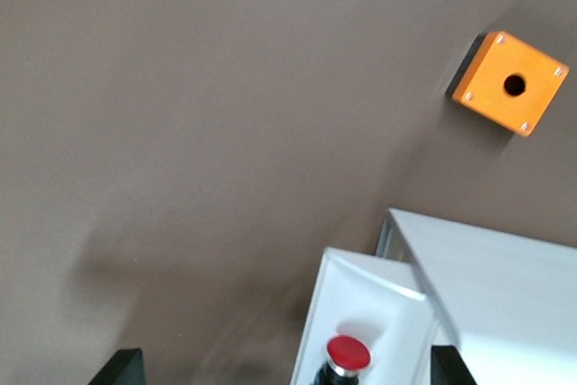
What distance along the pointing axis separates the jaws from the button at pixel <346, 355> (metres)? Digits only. 0.214
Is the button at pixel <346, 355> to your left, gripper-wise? No.
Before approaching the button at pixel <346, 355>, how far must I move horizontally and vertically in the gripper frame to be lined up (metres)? right 0.035, down 0.108
